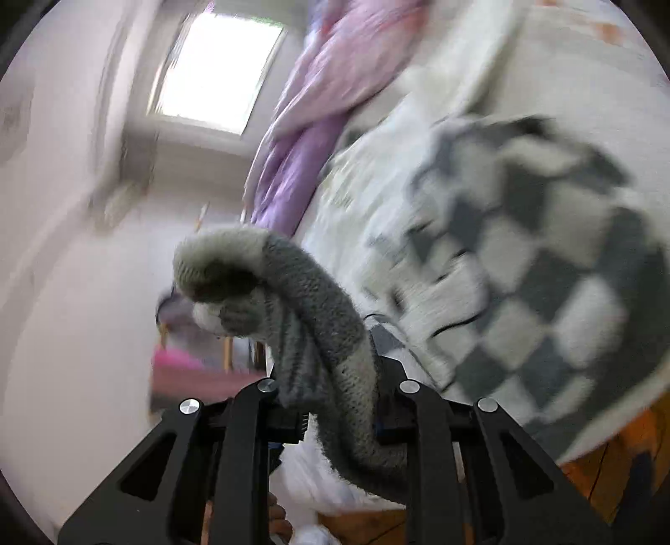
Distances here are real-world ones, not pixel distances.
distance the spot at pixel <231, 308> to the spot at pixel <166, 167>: 3.43 meters.
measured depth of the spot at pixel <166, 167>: 2.51 meters.
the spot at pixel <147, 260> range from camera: 1.99 meters.
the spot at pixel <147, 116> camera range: 2.08 meters.
